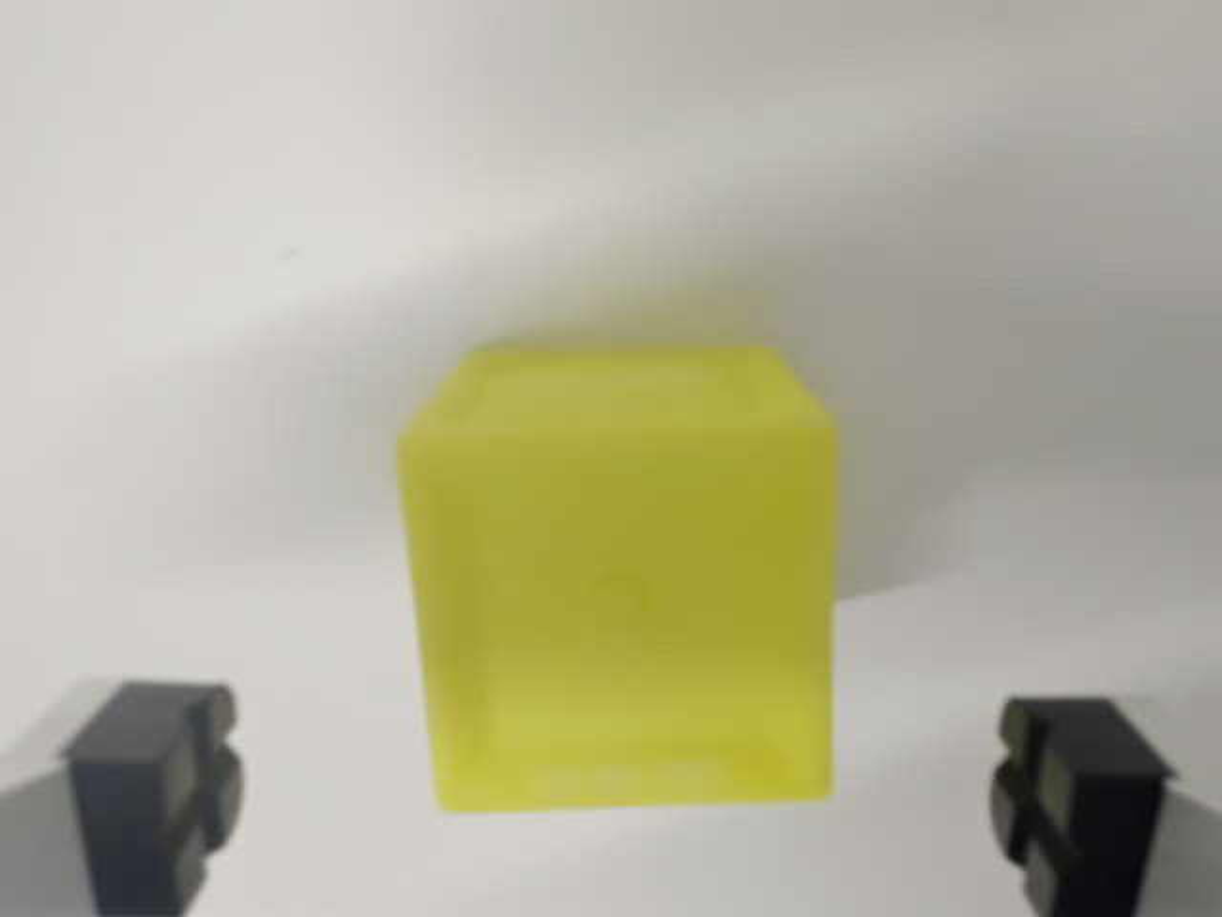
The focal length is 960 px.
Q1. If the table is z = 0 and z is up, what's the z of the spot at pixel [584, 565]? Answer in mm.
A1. Approx. 54 mm.

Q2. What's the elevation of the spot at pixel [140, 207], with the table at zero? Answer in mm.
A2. Approx. 0 mm.

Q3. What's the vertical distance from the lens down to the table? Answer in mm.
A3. Approx. 163 mm.

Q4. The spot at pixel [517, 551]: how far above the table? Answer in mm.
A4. Approx. 54 mm.

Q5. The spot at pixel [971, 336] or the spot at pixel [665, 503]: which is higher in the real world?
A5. The spot at pixel [665, 503].

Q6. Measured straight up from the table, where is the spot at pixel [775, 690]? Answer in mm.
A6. Approx. 54 mm.

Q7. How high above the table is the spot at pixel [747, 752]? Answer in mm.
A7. Approx. 55 mm.

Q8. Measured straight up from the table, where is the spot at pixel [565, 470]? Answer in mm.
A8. Approx. 54 mm.

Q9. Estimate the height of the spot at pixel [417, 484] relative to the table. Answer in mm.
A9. Approx. 54 mm.

